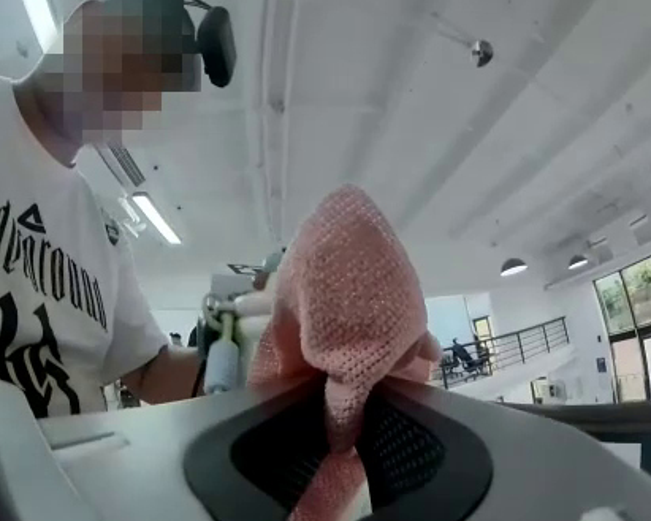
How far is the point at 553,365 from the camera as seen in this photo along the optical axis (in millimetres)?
4425

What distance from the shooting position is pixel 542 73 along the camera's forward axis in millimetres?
1627

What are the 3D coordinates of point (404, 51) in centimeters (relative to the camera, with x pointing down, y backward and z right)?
(-195.6, -172.5, 69.5)

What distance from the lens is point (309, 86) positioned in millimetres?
2070

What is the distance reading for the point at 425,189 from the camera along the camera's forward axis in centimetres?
368.2

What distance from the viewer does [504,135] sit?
2.531 m

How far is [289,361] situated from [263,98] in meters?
2.456

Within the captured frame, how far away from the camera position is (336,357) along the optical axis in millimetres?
89

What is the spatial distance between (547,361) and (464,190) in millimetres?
5198

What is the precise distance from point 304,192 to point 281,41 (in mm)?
2207

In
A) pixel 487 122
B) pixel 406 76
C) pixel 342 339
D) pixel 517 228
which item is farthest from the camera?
pixel 517 228

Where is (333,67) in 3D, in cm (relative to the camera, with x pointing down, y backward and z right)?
(-182.0, -189.5, 4.0)

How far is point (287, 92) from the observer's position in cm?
191.8

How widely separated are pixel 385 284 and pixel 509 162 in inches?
169.24

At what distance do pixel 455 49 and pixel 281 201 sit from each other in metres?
2.828

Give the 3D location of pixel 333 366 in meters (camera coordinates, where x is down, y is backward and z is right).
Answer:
(0.041, -0.089, 0.003)

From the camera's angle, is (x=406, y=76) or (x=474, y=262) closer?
(x=406, y=76)

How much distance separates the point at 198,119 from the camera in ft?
7.386

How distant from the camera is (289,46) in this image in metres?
1.564

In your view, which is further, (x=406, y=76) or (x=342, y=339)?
(x=406, y=76)

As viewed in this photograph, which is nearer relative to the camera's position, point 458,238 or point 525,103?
point 525,103

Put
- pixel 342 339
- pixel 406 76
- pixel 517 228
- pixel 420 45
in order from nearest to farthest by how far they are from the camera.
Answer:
pixel 342 339 → pixel 420 45 → pixel 406 76 → pixel 517 228

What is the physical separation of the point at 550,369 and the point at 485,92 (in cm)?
673.8
